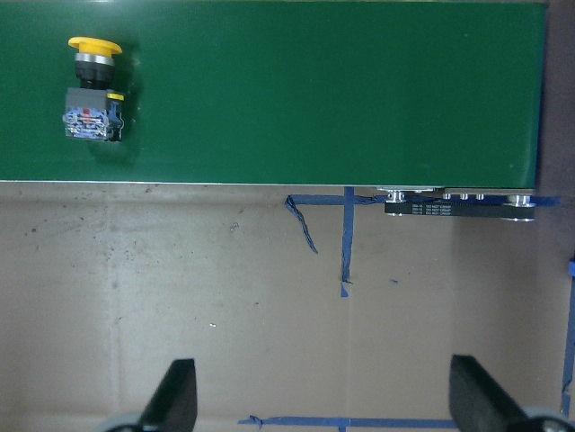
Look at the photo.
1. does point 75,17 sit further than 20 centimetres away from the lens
yes
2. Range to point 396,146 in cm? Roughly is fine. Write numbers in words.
thirty-five centimetres
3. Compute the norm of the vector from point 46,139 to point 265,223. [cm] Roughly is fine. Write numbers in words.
twenty-one centimetres
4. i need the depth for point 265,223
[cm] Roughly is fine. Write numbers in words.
forty-three centimetres
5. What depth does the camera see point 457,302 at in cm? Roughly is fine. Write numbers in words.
forty-three centimetres
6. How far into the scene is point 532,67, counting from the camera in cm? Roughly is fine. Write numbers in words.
thirty-four centimetres
